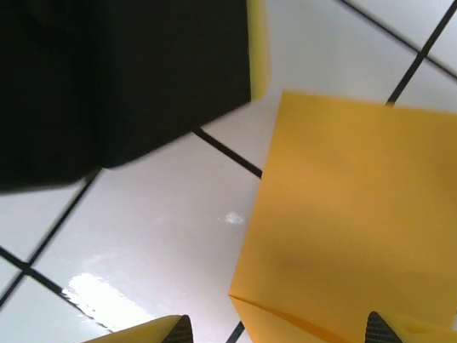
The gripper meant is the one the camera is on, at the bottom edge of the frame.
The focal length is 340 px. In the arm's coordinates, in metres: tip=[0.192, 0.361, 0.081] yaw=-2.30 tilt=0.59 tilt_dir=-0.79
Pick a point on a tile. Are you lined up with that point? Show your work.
Tile: pixel (40, 323)
Going straight down, the gripper lands at: (272, 297)
Gap right in the picture ≈ -0.109 m
Gap up in the picture ≈ -0.010 m
Picture right, in the arm's axes = (cos(yaw), sin(yaw)) = (cos(-2.30), sin(-2.30)) = (-0.666, -0.746)
Picture up, in the arm's axes = (-sin(yaw), cos(yaw)) = (0.746, -0.666)
Move = gap right × picture right + gap up × picture up = -0.109 × (-0.666, -0.746) + (-0.010) × (0.746, -0.666) = (0.065, 0.088) m
New position = tip + move = (0.192, 0.361) + (0.065, 0.088) = (0.257, 0.449) m
Length of the move = √(0.065² + 0.088²) = 0.109 m
Lined up (within 0.02 m)? 0.109 ≥ 0.02, so no
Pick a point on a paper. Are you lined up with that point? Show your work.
Paper: pixel (377, 199)
Going straight down, the gripper lands at: (272, 297)
Gap right in the picture ≈ 0.053 m
Gap up in the picture ≈ 0.046 m
Picture right, in the arm's axes = (cos(yaw), sin(yaw)) = (cos(-2.30), sin(-2.30)) = (-0.666, -0.746)
Picture up, in the arm's axes = (-sin(yaw), cos(yaw)) = (0.746, -0.666)
Move = gap right × picture right + gap up × picture up = 0.053 × (-0.666, -0.746) + 0.046 × (0.746, -0.666) = (-0.001, -0.070) m
New position = tip + move = (0.192, 0.361) + (-0.001, -0.070) = (0.191, 0.291) m
Length of the move = √((-0.001)² + (-0.070)²) = 0.070 m
Lined up (within 0.02 m)? 0.070 ≥ 0.02, so no
